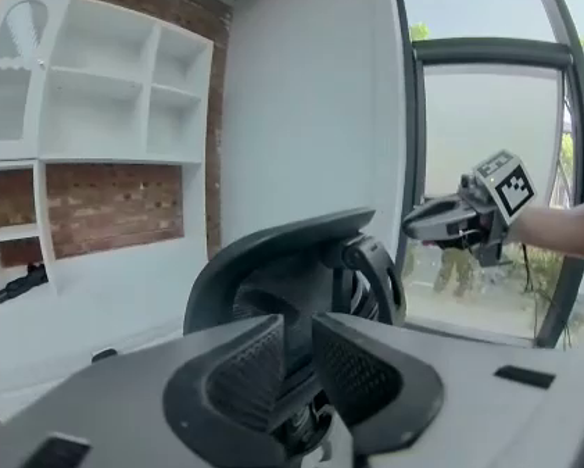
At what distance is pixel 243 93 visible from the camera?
112.7 centimetres

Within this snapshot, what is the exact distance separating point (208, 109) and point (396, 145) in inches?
46.48

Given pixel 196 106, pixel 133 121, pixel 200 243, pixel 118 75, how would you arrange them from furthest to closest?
1. pixel 200 243
2. pixel 196 106
3. pixel 133 121
4. pixel 118 75

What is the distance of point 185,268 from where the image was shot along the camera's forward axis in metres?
0.985

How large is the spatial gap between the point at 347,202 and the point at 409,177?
0.356m

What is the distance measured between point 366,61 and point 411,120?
356 millimetres

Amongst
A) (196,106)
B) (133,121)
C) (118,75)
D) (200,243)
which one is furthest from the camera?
(200,243)

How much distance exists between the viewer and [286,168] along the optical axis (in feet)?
3.479

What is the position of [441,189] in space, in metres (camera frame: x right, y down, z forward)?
(0.806, -0.218, 0.962)

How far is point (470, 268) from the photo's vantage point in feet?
3.122

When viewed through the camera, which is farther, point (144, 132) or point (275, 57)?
point (275, 57)

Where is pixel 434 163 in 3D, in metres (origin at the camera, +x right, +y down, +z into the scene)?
(0.768, -0.359, 0.944)

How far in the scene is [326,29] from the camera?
29.04 inches

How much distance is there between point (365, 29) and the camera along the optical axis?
0.642 m

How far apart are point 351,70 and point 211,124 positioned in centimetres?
95.6

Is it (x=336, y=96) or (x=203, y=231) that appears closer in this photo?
(x=336, y=96)

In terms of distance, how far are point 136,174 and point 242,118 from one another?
0.711 m

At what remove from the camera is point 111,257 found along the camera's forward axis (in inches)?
33.34

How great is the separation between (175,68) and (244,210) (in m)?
0.939

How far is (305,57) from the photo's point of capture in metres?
0.839

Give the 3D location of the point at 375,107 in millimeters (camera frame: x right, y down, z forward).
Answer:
(349, -515, 731)

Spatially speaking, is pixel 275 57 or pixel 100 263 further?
pixel 275 57

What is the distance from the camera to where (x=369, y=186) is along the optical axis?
2.725ft
